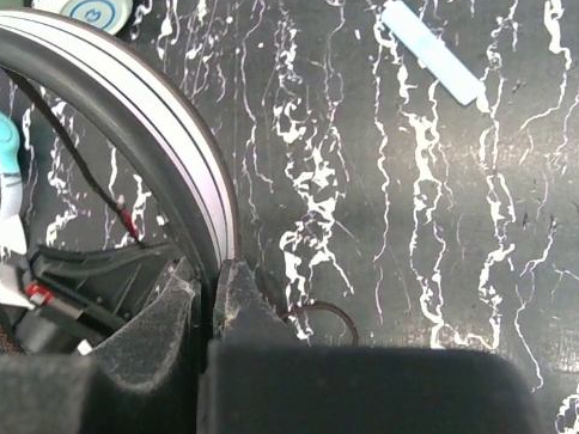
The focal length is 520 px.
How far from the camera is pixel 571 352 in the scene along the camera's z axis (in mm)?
464

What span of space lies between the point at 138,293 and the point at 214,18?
1.032ft

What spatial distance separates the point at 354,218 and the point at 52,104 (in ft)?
1.36

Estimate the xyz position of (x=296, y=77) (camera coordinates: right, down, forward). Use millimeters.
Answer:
(6, -145, 537)

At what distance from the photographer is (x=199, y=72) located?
0.57 m

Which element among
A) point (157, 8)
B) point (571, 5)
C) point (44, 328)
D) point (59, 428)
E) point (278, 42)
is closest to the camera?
point (59, 428)

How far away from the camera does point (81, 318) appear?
406 mm

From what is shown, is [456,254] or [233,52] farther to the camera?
[233,52]

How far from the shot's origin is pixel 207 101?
56.9 centimetres

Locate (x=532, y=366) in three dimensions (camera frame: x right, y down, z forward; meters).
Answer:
(0.211, 0.130, 0.473)

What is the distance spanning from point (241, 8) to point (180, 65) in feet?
0.30

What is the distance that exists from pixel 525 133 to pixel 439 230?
4.39 inches

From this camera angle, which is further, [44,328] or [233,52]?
[233,52]

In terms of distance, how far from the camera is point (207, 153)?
0.13m

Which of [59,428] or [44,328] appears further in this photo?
[44,328]

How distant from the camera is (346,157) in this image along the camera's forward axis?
521mm

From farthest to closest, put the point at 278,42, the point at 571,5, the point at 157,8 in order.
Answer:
the point at 157,8
the point at 278,42
the point at 571,5

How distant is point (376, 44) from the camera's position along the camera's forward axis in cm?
51.0

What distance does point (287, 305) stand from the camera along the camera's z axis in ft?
1.78

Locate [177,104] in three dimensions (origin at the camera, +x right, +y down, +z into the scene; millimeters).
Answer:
(-28, -28, 125)

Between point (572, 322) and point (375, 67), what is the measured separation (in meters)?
0.29

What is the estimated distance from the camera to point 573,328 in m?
0.46

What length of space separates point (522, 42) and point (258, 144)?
261 millimetres
